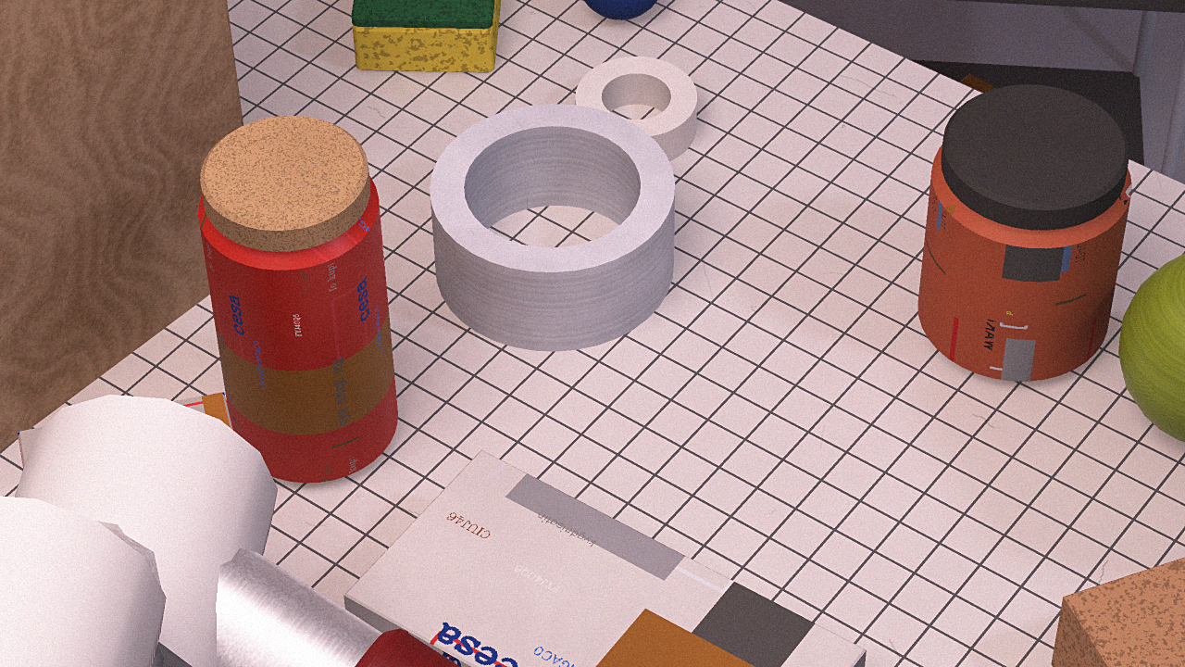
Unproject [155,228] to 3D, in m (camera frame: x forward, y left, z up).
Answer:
(1.184, 0.183, 0.044)

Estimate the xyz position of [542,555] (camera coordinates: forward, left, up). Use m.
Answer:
(1.082, 0.019, -0.085)

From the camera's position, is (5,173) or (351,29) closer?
(5,173)

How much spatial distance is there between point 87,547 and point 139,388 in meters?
0.493

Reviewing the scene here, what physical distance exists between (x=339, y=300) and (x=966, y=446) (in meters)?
0.273

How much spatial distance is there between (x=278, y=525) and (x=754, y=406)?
0.206 metres

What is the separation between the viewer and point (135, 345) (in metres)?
1.213

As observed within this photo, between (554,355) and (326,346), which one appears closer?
(326,346)

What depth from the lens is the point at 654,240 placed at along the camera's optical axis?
119.5 cm

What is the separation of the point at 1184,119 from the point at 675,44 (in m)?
0.891

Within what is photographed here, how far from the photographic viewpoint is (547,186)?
126.5 cm

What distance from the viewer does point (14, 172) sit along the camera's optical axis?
109.7cm

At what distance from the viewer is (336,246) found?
3.508 feet

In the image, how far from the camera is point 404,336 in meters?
1.218

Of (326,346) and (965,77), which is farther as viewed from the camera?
(965,77)

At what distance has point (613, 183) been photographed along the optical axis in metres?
1.250

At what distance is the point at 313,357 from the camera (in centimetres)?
110.1
